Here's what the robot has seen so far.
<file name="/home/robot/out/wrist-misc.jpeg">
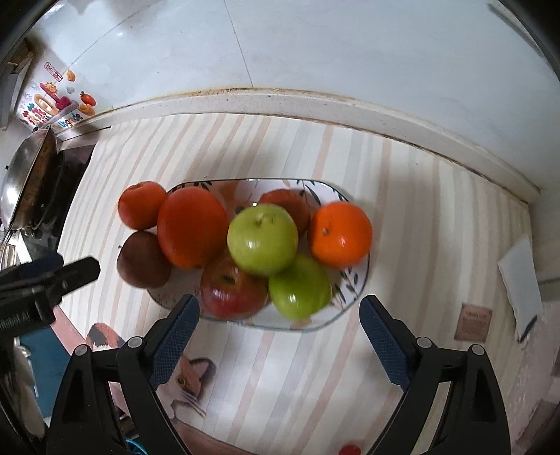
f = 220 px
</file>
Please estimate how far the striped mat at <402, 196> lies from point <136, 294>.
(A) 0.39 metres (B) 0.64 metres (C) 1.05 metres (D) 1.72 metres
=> A
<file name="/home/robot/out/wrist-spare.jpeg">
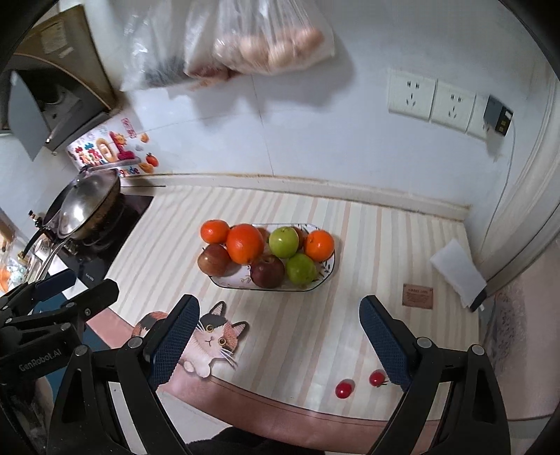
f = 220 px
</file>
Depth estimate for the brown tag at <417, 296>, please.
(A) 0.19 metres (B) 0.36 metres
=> B
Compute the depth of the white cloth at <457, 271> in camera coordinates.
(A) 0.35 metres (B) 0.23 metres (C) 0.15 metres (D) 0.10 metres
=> A
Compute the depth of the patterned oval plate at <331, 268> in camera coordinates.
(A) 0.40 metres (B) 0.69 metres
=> A
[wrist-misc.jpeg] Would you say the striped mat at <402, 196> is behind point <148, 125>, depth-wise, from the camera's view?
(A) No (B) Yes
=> A
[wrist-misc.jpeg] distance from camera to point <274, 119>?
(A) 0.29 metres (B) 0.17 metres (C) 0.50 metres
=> A
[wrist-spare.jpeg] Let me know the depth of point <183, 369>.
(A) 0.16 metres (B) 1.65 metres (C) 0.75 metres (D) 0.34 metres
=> D
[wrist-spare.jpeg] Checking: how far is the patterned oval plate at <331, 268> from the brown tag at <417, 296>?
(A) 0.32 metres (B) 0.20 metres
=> B
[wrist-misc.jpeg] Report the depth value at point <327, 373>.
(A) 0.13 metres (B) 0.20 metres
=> B
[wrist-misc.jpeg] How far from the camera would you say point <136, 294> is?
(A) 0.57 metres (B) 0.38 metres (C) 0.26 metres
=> C
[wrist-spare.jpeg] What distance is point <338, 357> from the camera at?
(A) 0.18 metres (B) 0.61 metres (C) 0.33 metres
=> C
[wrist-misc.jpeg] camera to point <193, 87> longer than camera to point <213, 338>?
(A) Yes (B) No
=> A
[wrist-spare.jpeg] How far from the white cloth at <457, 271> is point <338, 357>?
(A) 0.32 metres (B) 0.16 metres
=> A
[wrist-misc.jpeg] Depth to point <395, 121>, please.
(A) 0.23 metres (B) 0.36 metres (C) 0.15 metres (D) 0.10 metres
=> A
